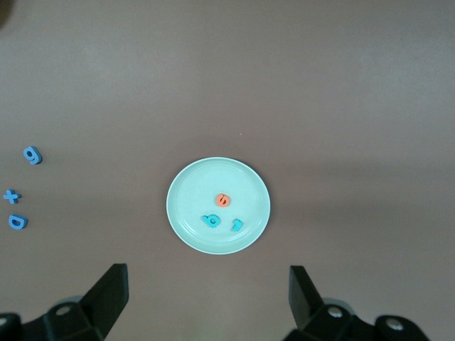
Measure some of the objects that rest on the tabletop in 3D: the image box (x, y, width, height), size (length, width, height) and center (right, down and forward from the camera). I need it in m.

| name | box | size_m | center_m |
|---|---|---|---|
| turquoise plate | [166, 157, 104, 97] | [0.194, 0.189, 0.020] | [-0.018, 0.070, 0.539] |

